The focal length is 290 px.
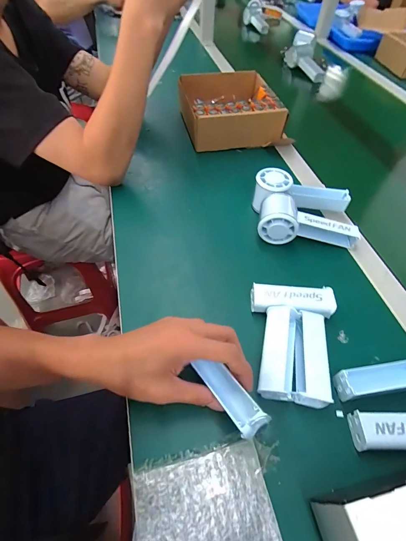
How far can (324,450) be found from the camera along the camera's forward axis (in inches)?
11.44

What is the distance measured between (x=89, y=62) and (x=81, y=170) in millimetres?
309

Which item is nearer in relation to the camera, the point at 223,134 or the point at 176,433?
the point at 176,433

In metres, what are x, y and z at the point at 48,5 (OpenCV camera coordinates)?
(-0.523, -0.898, 0.991)

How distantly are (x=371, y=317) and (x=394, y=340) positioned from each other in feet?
0.127

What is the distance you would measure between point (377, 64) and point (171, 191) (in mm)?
994

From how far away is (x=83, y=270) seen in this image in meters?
1.152

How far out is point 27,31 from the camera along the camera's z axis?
0.606 m

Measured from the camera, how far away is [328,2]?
3.307ft

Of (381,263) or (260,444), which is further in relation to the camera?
(381,263)

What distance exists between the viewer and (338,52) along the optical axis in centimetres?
103.5

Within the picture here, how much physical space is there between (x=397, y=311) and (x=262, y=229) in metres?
0.220

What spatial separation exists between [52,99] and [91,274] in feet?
2.661

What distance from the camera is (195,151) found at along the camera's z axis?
0.614 meters

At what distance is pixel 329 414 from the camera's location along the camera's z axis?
0.311 meters

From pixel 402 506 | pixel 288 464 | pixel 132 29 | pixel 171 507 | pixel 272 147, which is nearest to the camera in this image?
pixel 402 506

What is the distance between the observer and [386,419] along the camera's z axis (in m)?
0.285

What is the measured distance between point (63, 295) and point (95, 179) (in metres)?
0.877

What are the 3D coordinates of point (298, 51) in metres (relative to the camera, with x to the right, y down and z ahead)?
(0.294, -0.673, 0.900)

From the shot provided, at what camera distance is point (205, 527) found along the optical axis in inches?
9.76

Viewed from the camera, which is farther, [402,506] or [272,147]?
[272,147]

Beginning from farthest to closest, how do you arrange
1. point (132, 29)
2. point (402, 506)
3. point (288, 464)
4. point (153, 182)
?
point (153, 182), point (132, 29), point (288, 464), point (402, 506)

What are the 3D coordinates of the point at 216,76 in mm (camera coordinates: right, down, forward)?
(32, -439, 662)
